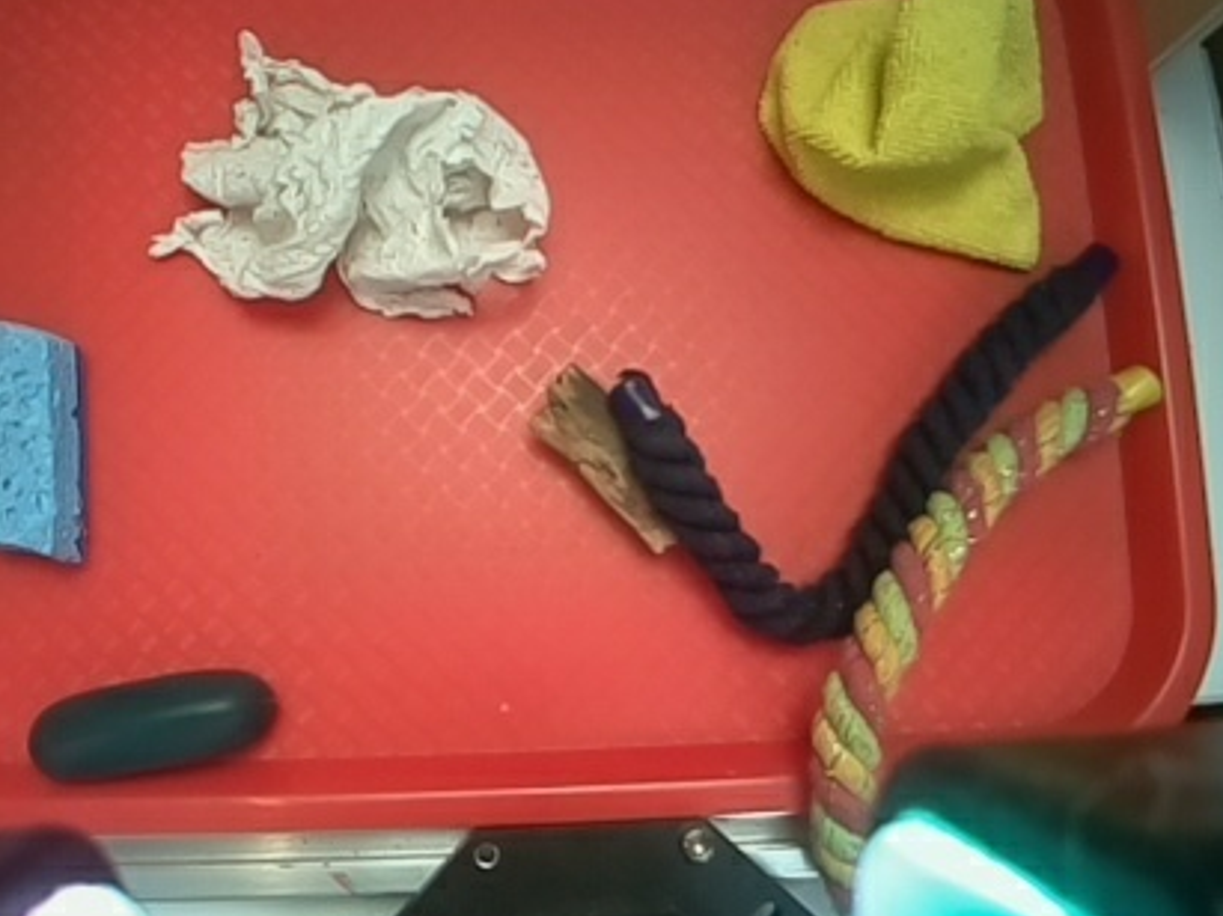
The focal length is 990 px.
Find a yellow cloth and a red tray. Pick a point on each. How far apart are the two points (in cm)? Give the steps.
Yellow cloth: at (915, 102), depth ≈ 27.7 cm
Red tray: at (358, 566), depth ≈ 30.0 cm
Offset in the image plane ≈ 21.1 cm
Depth offset = 30.0 − 27.7 = 2.3 cm
Distance = √(offset in the image plane² + depth offset²) = √(21.1² + 2.3²) = 21.2 cm
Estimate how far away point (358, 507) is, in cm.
30.1
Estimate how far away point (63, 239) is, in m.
0.307
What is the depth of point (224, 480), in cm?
30.1
